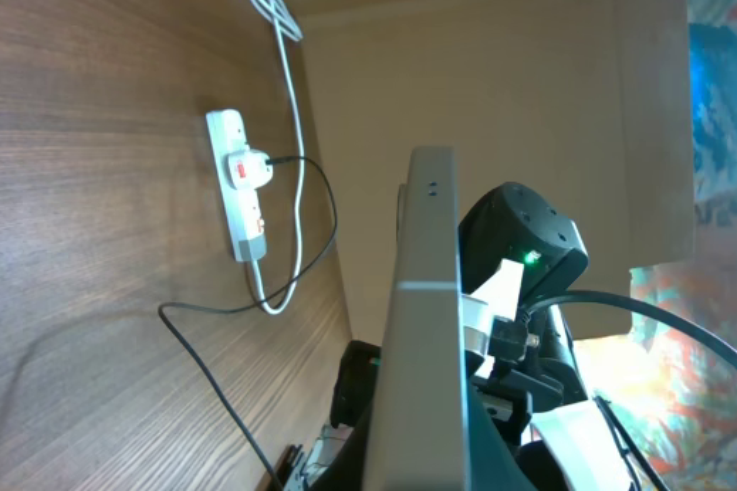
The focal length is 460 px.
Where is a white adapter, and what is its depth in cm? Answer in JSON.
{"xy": [243, 170], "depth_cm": 58.8}
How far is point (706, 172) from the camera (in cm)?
236.3
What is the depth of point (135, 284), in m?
0.442
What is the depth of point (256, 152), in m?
0.608
